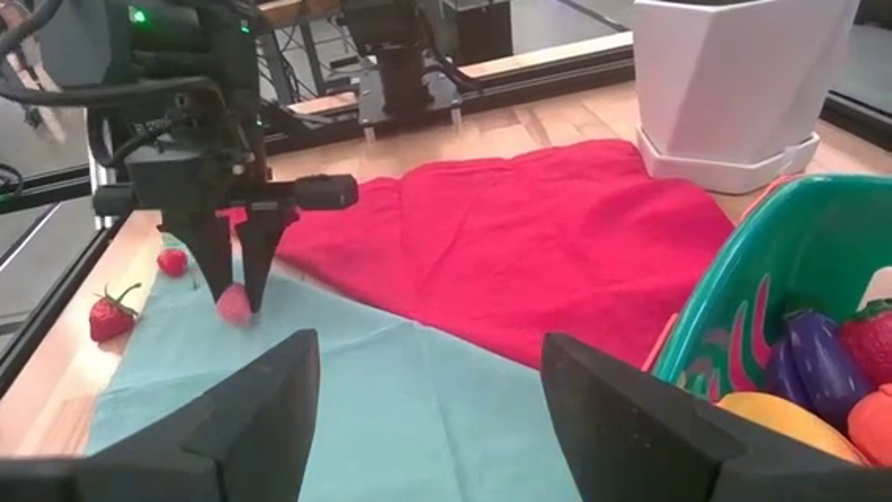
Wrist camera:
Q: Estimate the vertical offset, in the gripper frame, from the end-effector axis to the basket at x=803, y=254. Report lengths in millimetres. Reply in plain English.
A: The gripper's vertical error to the basket at x=803, y=254, expressed in its own frame, is 24 mm down.
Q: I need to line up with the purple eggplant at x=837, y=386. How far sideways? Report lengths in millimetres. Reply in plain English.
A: Compared with the fingertips, the purple eggplant at x=837, y=386 sits off to the side by 188 mm right.
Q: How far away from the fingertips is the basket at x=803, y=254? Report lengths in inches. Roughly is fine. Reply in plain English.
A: The gap between the jaw tips and the basket at x=803, y=254 is about 10 in.
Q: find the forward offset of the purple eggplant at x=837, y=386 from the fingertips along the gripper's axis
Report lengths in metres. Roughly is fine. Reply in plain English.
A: The forward offset of the purple eggplant at x=837, y=386 from the gripper's fingertips along the gripper's axis is 0.10 m.
